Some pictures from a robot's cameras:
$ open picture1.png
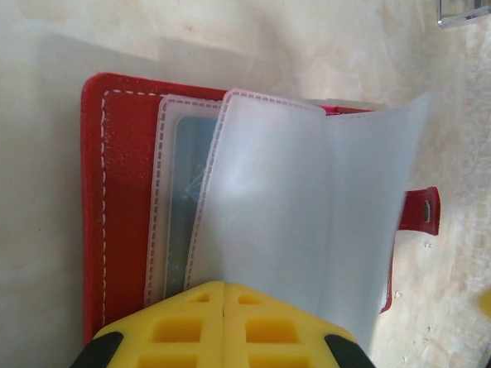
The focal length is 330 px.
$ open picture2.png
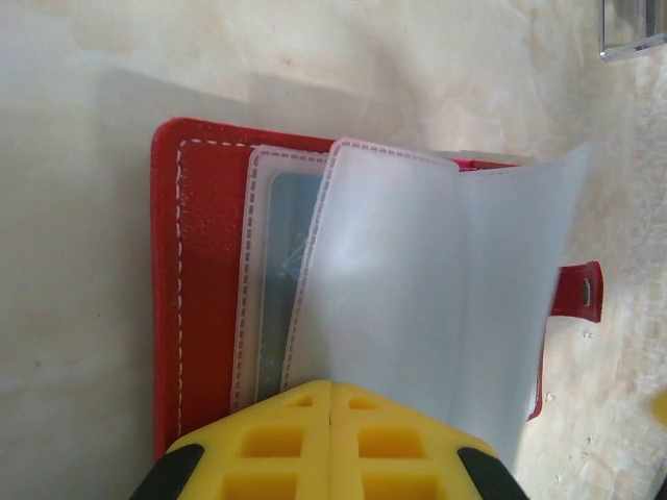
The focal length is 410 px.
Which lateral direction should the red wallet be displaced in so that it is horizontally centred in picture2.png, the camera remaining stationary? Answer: right
